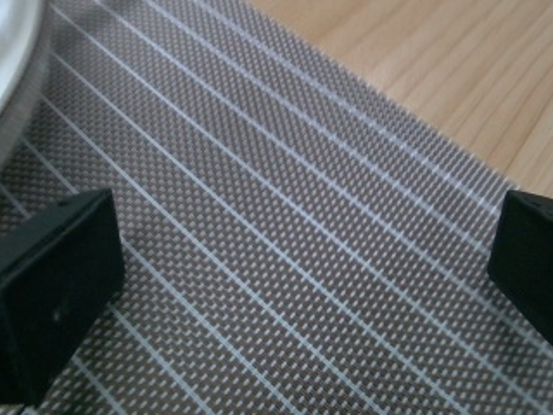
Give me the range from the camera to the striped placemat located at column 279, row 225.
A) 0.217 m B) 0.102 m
B)
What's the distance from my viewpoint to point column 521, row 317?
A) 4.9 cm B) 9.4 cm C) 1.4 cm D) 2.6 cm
B)
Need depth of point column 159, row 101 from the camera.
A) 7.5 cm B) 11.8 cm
B)
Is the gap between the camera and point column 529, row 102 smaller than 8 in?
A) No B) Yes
B)
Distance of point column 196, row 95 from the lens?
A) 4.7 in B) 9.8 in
A)
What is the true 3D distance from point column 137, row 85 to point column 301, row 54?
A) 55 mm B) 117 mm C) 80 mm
A)
